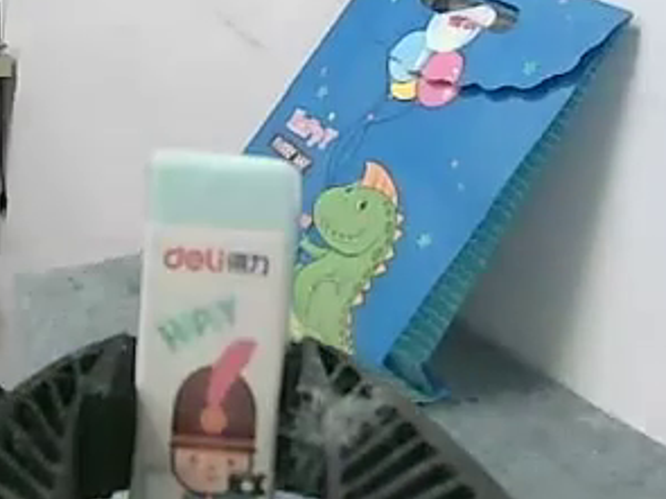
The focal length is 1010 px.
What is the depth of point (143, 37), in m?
0.93
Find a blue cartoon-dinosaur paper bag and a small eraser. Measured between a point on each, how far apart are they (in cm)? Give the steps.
Blue cartoon-dinosaur paper bag: at (421, 114), depth ≈ 57.6 cm
Small eraser: at (220, 242), depth ≈ 11.9 cm
Offset in the image plane ≈ 9.9 cm
Depth offset = 57.6 − 11.9 = 45.7 cm
Distance = √(offset in the image plane² + depth offset²) = √(9.9² + 45.7²) = 46.8 cm
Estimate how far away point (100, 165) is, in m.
1.03
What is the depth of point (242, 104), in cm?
81.3
